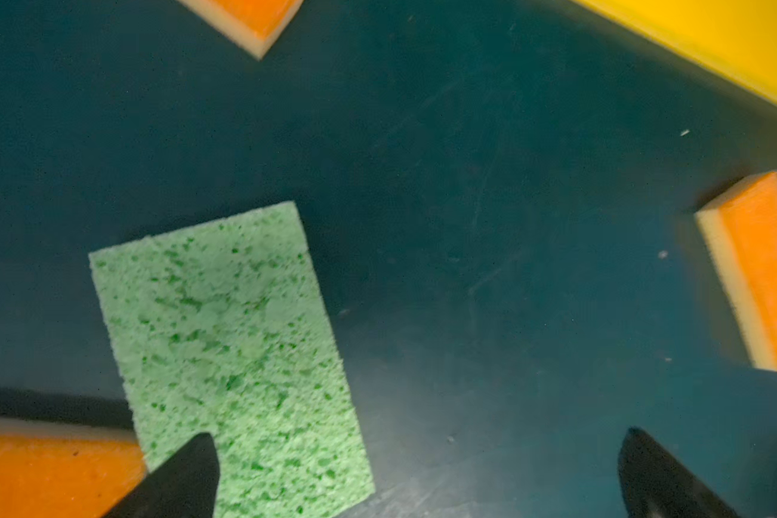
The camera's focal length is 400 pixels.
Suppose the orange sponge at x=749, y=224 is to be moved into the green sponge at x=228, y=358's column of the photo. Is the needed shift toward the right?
no
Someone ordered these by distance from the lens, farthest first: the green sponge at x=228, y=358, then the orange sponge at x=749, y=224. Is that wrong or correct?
wrong
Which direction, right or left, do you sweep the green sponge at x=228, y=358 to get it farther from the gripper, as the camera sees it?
left
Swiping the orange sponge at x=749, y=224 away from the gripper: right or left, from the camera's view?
right
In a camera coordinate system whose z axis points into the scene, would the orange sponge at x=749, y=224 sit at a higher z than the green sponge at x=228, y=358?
yes
